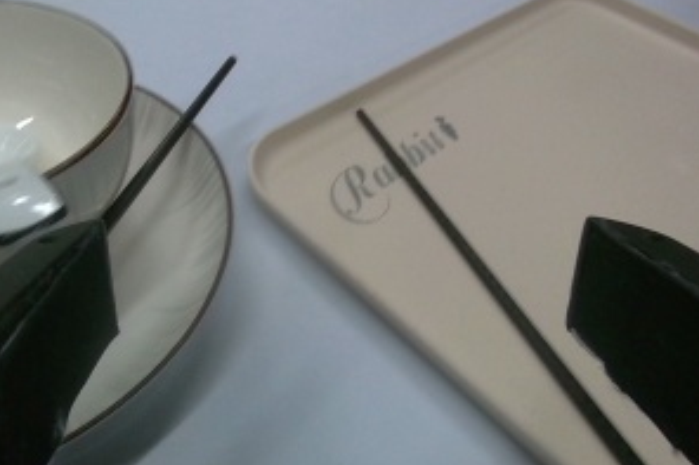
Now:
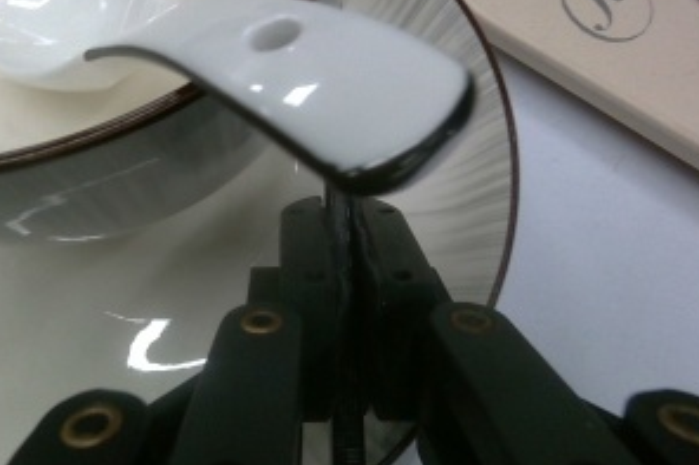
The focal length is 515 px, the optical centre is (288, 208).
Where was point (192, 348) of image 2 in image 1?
out of view
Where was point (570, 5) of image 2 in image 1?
[335, 195]
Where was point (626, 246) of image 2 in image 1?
[318, 358]
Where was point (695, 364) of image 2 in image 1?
[337, 443]
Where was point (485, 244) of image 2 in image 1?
[183, 328]
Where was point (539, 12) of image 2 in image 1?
[311, 197]
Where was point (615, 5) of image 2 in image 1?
[365, 200]
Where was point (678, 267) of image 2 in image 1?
[349, 377]
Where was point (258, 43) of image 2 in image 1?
out of view
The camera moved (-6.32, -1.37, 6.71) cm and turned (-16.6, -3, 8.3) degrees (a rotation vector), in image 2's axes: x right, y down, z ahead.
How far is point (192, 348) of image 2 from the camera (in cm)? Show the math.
In image 1: out of view, so can't triangulate
Estimated depth ≈ 11.6 cm
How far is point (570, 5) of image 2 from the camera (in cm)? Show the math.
In image 1: (335, 195)
Lens distortion: small
Corrected for the turn = (335, 195) rotated by (16.6, 3, -8.3) degrees = (352, 31)
Disparity in x = 352 - 570 = -218 px
Pixels from centre = 352 - 288 = 64 px
Depth = (focal length · move right - pixels from centre · move ahead) / disparity = (515 · (-6.32) - 64 · 6.71) / (-218) = (-3254.8 - 429.44) / (-218) = -3684.24 / (-218) = 16.9 cm
